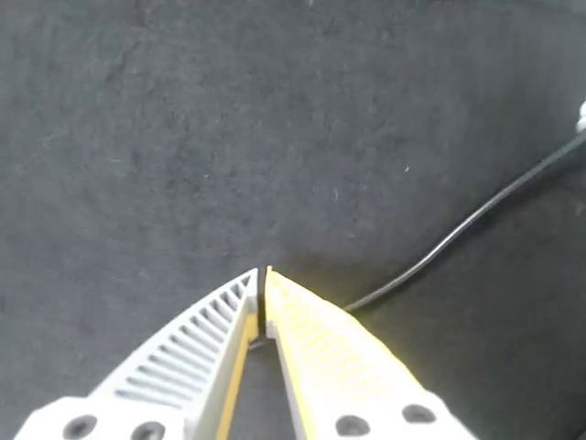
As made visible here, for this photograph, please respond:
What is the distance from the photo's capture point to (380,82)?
0.490 feet

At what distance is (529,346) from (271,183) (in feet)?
0.32

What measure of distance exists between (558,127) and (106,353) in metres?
0.17

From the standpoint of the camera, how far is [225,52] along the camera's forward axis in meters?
0.15

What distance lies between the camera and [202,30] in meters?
0.16

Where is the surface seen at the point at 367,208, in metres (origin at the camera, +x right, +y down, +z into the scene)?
(0.029, -0.002, 0.143)

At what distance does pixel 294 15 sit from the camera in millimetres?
156

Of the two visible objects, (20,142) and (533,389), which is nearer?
(533,389)

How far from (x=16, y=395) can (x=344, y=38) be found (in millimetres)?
169

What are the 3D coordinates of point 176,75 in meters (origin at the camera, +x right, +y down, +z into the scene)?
(-0.040, -0.052, 0.155)

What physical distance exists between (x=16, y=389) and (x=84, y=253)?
51 mm

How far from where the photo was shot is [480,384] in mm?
132

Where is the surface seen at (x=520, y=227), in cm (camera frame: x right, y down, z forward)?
(7.8, 0.4, 13.8)

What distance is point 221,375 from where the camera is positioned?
88 mm

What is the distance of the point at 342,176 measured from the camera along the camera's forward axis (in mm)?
145

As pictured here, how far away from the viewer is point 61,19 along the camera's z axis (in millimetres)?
162

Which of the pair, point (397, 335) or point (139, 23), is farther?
point (139, 23)

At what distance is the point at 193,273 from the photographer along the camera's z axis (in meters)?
0.14

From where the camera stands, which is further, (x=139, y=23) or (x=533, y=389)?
(x=139, y=23)

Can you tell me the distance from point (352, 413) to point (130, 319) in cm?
9.4

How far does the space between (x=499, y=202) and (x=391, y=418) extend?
9.4 centimetres
